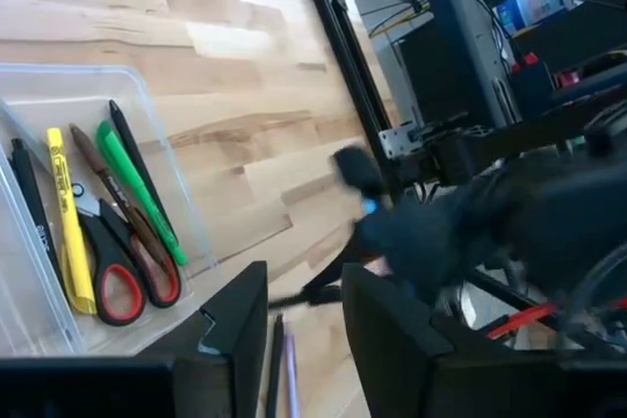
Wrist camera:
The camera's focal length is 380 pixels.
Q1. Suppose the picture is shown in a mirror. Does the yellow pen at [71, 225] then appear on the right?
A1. yes

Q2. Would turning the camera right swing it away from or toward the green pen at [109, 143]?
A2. away from

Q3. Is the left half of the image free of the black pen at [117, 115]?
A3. no

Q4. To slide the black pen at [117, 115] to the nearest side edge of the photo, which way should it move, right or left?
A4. left

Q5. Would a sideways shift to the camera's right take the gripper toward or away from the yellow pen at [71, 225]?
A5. away from

